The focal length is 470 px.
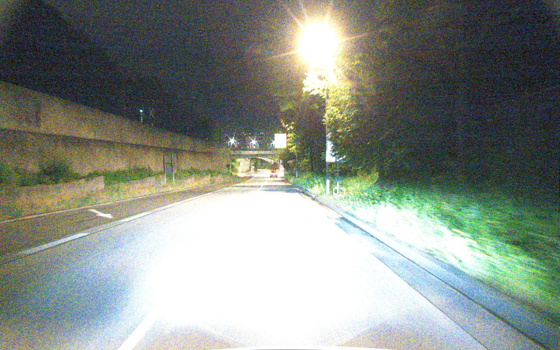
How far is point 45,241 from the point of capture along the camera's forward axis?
10.5m

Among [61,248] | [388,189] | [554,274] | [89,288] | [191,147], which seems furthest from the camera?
[191,147]

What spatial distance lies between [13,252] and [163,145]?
43476 millimetres

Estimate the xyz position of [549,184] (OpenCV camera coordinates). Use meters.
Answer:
(4.93, 0.22, 8.77)

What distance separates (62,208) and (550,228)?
17.6 metres

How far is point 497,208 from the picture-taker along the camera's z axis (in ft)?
31.0

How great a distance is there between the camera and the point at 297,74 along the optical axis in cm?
4090

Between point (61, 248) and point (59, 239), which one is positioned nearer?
point (61, 248)

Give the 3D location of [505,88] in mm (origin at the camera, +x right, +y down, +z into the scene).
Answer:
(12444, -4504, 26575)

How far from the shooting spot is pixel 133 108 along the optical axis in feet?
218

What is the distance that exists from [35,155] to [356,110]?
15527 millimetres

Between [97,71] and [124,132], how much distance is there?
66.6 ft

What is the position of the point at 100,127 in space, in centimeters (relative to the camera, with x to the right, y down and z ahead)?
(-1258, -288, 3225)

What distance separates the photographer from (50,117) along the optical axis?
81.2 feet

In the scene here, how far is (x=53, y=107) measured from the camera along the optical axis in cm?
2521

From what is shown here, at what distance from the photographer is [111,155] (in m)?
33.6

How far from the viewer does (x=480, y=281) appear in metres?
6.01

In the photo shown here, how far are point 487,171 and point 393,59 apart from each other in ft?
17.1

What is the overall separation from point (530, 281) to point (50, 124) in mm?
24979

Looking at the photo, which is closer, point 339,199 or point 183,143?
point 339,199

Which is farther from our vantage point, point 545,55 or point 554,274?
point 545,55

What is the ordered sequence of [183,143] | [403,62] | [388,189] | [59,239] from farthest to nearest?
[183,143] → [388,189] → [403,62] → [59,239]

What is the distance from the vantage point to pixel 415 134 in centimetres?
1854
